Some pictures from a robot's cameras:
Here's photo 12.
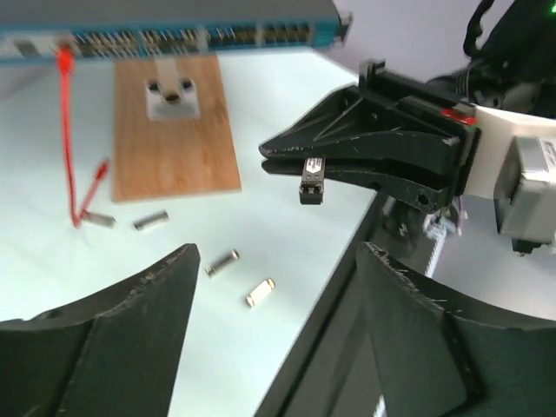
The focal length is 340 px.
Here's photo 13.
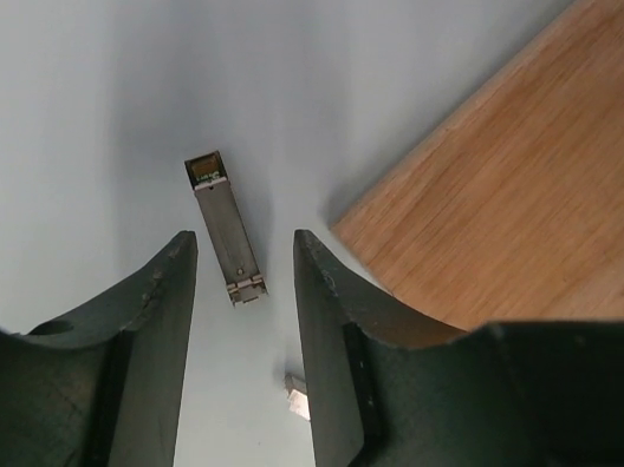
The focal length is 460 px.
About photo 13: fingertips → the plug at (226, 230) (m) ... 0.019
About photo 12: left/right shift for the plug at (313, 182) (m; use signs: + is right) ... 0.022
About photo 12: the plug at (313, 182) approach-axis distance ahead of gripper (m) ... 0.064
